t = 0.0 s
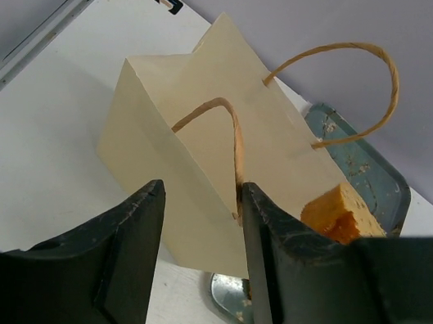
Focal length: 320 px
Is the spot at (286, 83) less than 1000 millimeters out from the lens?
Yep.
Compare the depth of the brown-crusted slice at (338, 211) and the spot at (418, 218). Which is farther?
spot at (418, 218)
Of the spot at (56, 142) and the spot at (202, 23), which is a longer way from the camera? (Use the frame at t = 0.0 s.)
spot at (202, 23)
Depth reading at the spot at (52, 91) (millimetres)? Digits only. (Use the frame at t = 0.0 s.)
462
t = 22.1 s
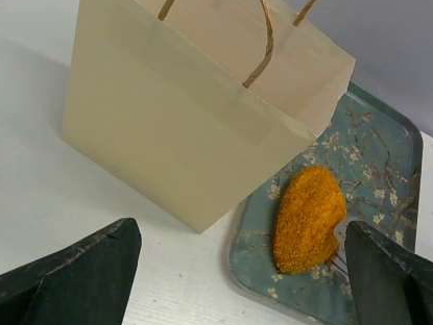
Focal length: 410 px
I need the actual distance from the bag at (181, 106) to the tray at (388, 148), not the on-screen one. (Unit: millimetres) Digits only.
516
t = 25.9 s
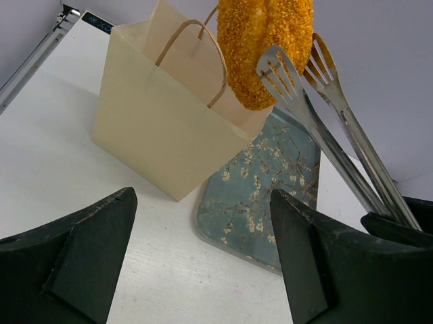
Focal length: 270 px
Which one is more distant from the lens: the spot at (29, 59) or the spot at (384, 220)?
spot at (29, 59)
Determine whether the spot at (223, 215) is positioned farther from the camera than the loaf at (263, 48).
Yep.
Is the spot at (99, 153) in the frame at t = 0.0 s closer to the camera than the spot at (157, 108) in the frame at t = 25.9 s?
Nope.
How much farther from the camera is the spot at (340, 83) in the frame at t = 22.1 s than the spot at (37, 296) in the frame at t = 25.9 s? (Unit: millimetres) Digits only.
303
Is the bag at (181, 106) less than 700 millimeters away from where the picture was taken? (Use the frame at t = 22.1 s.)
Yep.
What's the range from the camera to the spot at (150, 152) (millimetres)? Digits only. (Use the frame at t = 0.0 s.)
318
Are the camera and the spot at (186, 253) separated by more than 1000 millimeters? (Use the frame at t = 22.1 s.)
Nope.
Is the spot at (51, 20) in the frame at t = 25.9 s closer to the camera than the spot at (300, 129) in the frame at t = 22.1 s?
Nope.
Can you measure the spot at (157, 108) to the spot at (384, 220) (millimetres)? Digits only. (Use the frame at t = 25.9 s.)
286
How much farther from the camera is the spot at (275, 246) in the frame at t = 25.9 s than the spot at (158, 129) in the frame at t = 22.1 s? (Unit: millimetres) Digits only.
203
